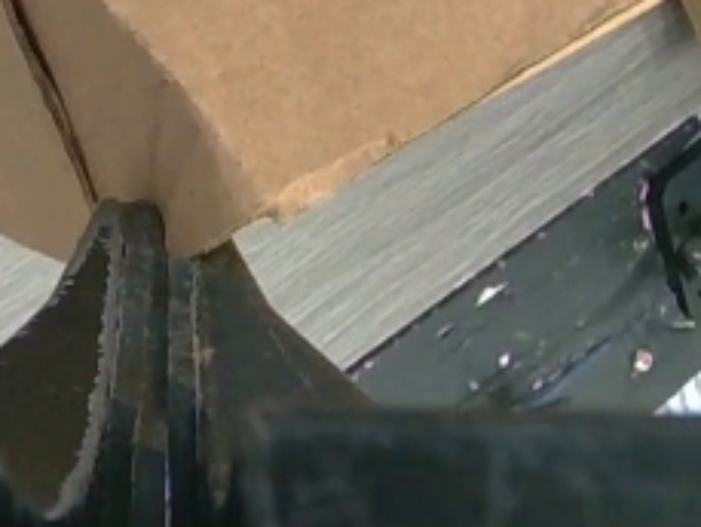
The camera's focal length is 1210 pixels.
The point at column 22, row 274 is 0.0 in above the table.
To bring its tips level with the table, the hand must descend 7.5 in.
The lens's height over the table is 12.5 in.
